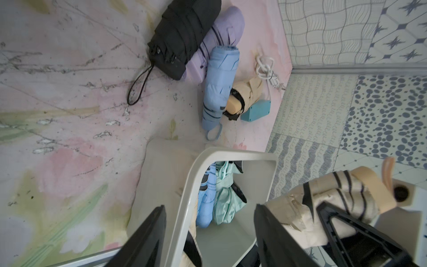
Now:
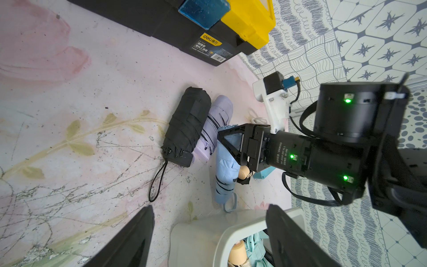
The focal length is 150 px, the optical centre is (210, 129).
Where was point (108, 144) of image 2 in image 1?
[72, 9]
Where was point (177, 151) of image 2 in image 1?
[168, 54]
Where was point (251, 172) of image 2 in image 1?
[242, 110]
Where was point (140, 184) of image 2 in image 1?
[117, 81]
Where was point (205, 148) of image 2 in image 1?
[201, 66]
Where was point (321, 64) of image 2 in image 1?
[357, 11]
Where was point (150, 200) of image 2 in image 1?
[129, 103]
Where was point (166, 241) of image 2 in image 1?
[143, 149]
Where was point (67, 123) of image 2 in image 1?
out of view
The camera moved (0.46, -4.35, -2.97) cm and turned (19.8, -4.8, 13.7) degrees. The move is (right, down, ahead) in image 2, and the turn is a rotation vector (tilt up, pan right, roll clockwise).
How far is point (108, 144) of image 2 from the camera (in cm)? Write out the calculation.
In image 1: (72, 9)
Lens distortion: small, but non-square pixels can throw off triangulation
Depth by eye ≈ 23.0 cm
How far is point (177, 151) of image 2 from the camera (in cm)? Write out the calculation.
In image 1: (168, 54)
Lens distortion: small, but non-square pixels can throw off triangulation
Depth by eye ≈ 27.1 cm
